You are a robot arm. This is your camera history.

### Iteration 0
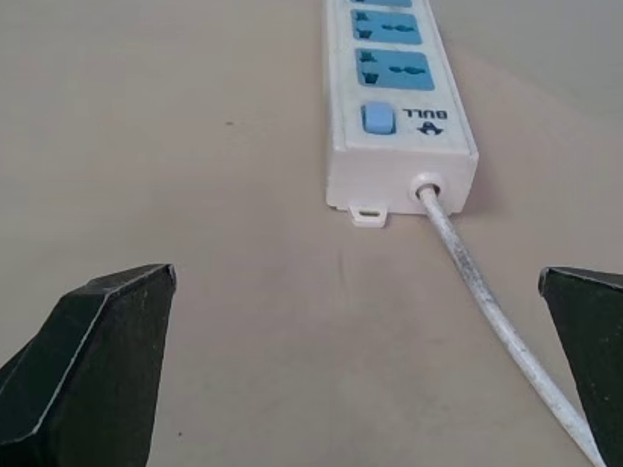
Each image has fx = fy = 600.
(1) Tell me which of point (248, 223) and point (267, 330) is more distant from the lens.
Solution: Point (248, 223).
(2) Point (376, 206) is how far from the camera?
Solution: 24.6 cm.

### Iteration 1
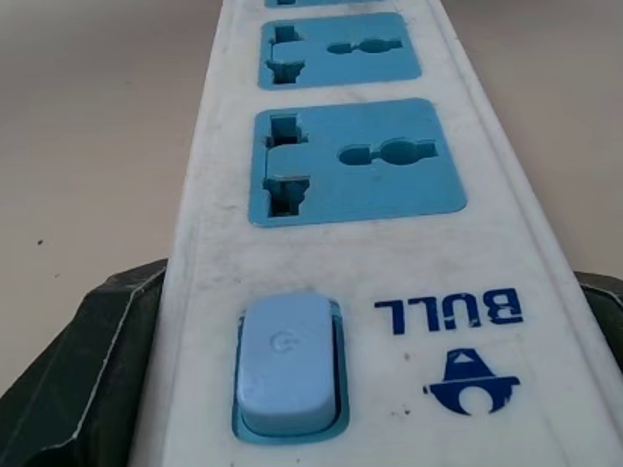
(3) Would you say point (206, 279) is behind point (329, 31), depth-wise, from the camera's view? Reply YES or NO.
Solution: NO.
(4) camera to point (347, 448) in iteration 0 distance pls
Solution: 18.3 cm.
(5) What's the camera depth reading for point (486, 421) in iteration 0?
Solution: 19.3 cm.
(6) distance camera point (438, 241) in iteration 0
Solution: 24.6 cm.
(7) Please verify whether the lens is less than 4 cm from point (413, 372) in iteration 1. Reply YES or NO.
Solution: NO.
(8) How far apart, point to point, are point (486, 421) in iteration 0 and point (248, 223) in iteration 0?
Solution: 11.6 cm.
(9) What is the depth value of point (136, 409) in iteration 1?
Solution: 6.9 cm.
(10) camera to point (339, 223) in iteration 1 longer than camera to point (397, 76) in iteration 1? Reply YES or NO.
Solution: NO.
